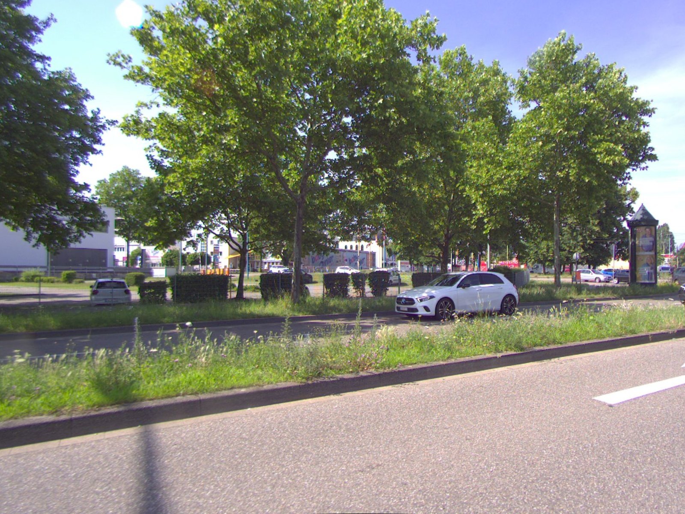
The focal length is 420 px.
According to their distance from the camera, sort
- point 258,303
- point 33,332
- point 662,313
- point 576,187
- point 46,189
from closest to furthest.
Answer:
point 662,313
point 33,332
point 258,303
point 46,189
point 576,187

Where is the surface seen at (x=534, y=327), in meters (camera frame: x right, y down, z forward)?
(3.30, 1.16, 7.06)

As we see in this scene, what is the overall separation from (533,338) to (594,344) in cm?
130

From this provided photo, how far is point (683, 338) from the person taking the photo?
7613mm

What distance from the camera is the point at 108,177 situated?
74970 millimetres

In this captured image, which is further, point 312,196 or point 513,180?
point 312,196

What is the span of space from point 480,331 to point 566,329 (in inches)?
77.7

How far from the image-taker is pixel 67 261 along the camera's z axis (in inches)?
2567

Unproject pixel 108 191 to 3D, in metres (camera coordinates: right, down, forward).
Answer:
(-39.45, -10.64, 73.72)

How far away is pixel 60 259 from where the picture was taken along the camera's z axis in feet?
211

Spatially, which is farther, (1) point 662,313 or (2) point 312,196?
(2) point 312,196

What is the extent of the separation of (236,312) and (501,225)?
20.9 meters

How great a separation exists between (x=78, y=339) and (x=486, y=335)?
8.31 metres

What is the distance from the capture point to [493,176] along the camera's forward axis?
70.9ft

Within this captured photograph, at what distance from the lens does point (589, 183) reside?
814 inches

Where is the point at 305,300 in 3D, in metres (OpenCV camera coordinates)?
(-1.30, 1.51, 15.20)

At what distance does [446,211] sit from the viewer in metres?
30.6

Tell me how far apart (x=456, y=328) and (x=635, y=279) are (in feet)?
78.2

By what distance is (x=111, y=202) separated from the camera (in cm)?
7501

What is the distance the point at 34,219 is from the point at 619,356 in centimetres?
2263

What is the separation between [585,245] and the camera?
75.9 m

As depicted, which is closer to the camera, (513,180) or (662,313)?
(662,313)

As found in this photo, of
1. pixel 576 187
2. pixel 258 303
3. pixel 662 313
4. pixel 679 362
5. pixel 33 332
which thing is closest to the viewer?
pixel 679 362
